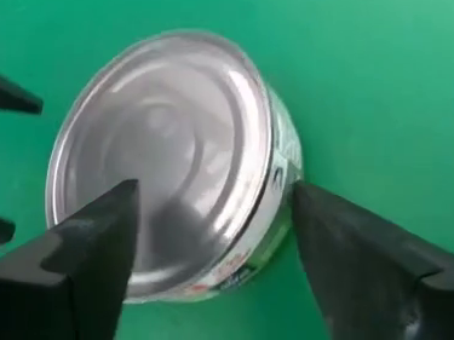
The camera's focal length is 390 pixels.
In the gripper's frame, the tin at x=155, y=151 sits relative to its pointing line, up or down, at 0.9 centimetres up.
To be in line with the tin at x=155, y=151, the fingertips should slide 1.8 centimetres to the left.
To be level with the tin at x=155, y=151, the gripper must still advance 0.9 centimetres.
